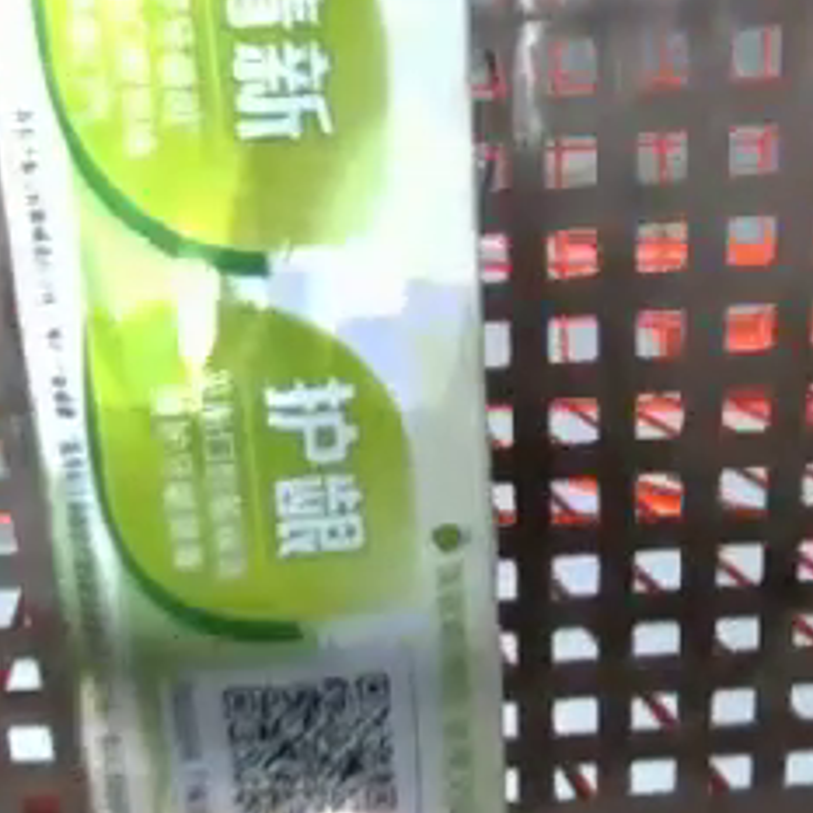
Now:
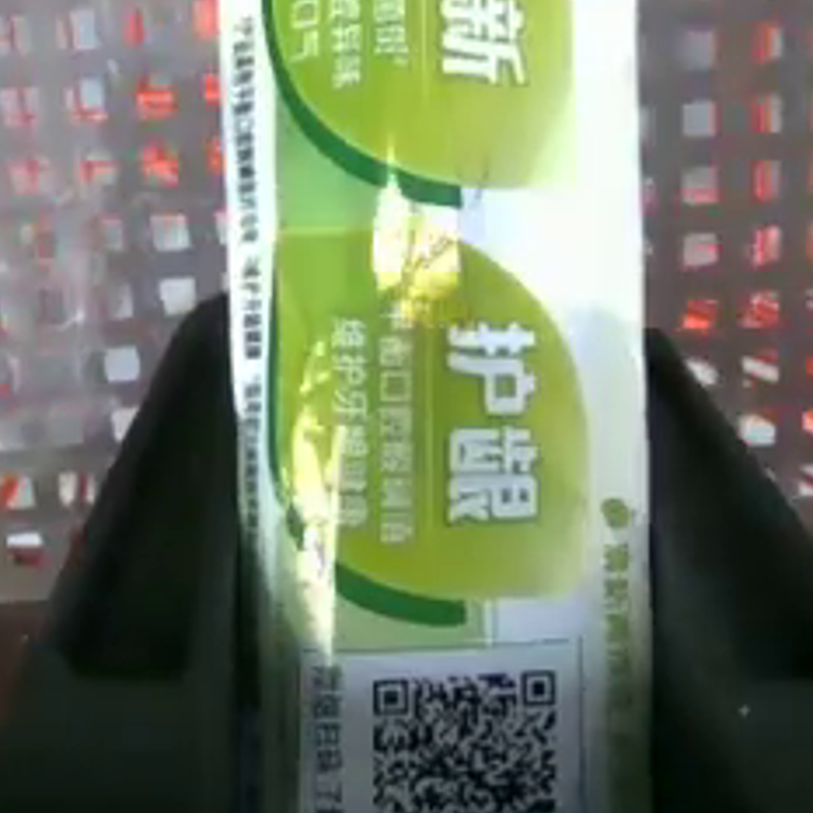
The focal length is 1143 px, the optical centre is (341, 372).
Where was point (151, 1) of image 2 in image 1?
hidden
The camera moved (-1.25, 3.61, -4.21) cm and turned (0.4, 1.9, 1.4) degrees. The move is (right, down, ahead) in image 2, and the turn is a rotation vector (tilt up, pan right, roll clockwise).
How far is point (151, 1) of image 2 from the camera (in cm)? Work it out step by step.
Match in image 1: hidden, so can't triangulate
Estimated depth ≈ 18.1 cm
